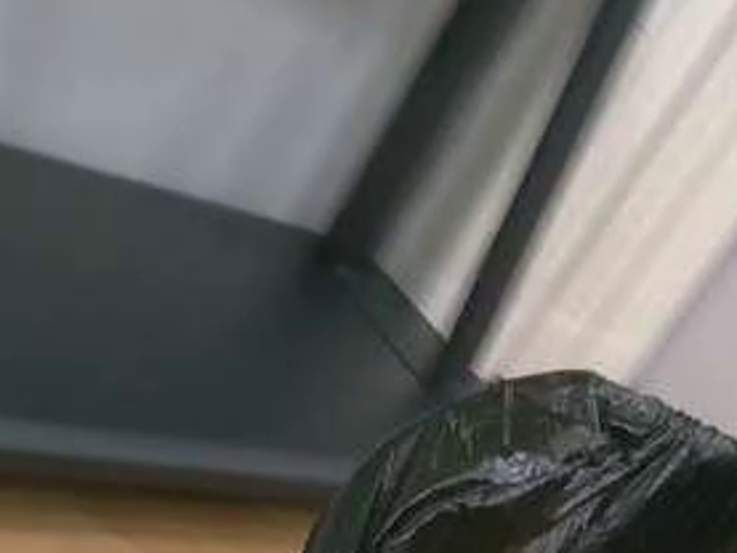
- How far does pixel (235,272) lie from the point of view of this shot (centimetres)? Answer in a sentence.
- Judging by eye, pixel (235,272) is 101.3 centimeters from the camera.
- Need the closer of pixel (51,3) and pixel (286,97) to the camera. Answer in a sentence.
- Comparing pixel (51,3) with pixel (286,97), the nearer to the camera is pixel (51,3).
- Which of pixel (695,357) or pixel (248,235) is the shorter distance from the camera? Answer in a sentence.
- Between pixel (695,357) and pixel (248,235), the one that comes first in depth is pixel (248,235).
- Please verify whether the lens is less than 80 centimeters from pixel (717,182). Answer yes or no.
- no
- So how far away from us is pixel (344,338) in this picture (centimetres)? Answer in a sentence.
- Looking through the camera, pixel (344,338) is about 100.5 centimeters away.
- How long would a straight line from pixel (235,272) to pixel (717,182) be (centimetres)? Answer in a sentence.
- Taking depth into account, pixel (235,272) and pixel (717,182) are 53.9 centimeters apart.
